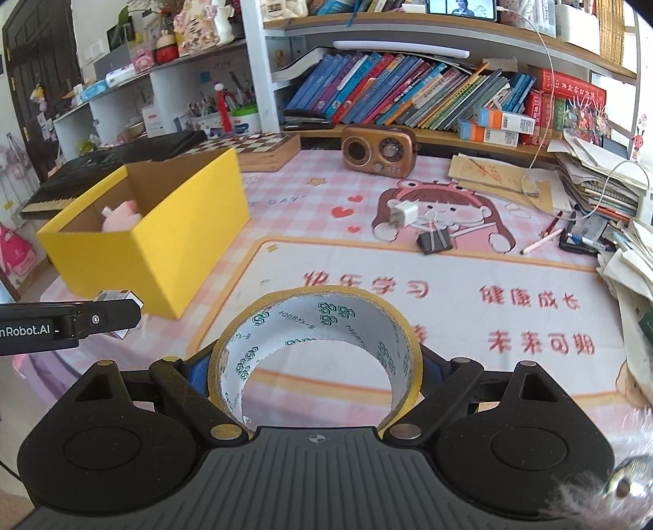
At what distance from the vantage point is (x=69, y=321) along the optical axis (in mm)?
102

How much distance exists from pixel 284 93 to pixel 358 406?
2.439 ft

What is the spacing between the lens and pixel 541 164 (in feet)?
1.72

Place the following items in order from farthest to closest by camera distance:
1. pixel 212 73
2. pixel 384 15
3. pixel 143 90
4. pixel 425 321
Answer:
pixel 143 90 → pixel 212 73 → pixel 384 15 → pixel 425 321

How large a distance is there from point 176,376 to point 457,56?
2.460 ft

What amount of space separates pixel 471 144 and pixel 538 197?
214mm

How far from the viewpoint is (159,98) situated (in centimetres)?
76.7

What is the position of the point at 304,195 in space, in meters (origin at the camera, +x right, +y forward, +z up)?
(-0.017, 0.501, 0.126)

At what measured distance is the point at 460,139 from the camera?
585mm

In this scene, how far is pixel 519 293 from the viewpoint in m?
0.28

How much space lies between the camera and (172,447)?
4.8cm

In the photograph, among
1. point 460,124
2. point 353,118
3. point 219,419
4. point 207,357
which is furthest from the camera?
point 353,118

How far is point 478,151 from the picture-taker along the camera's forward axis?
0.59 m

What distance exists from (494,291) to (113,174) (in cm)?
58.4

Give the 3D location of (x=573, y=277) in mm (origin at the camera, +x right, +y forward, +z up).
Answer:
(331, 286, -9)

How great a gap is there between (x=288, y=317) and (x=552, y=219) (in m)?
0.49

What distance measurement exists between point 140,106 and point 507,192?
1.38 m

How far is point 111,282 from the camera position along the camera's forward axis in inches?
11.65

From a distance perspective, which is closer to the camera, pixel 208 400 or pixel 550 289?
pixel 208 400

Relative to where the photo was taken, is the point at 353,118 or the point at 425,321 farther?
the point at 353,118

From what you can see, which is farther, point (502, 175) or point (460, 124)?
point (460, 124)

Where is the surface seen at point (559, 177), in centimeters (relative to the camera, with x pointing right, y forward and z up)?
(52.2, 47.2, 20.0)

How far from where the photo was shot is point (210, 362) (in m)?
0.10
